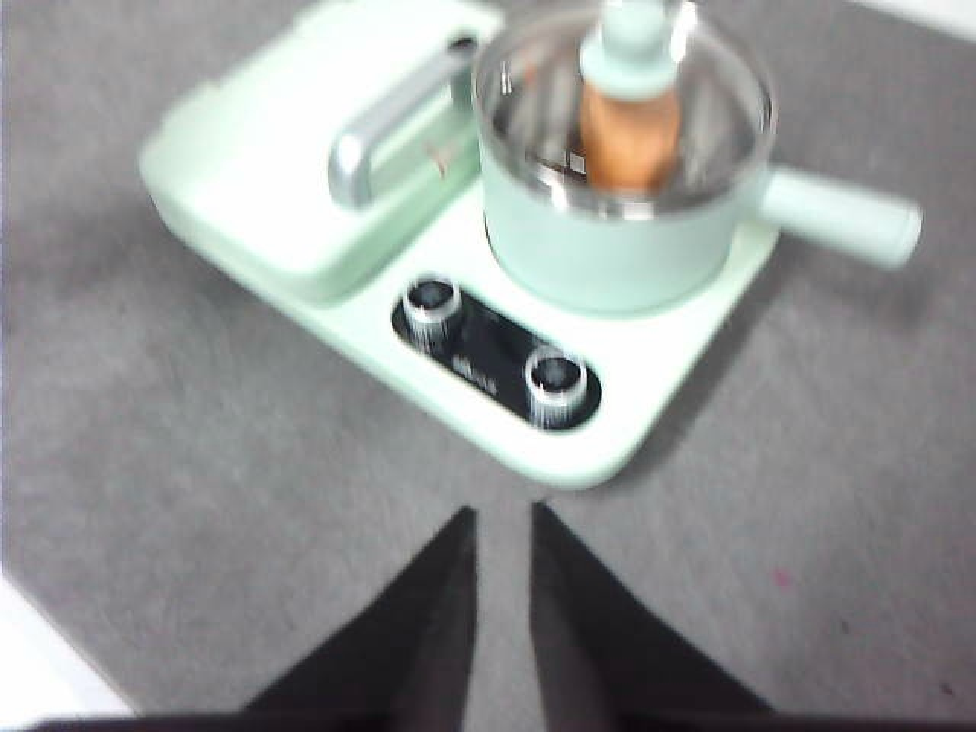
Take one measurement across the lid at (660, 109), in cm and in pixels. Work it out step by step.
Real span ≈ 15.3 cm
Endpoints: (476, 107), (773, 111)
Span in the image = √((773 − 476)² + (111 − 107)²) = 297 px
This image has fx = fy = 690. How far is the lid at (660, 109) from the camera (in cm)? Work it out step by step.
Depth = focal length × real span / span in the image = 690 × 15.3 / 297 = 35.5 cm
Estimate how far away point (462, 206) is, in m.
0.443
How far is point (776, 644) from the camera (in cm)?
35.7
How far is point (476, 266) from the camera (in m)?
0.419
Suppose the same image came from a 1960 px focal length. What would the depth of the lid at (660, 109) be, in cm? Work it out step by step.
Depth = focal length × real span / span in the image = 1960 × 15.3 / 297 = 101.0 cm
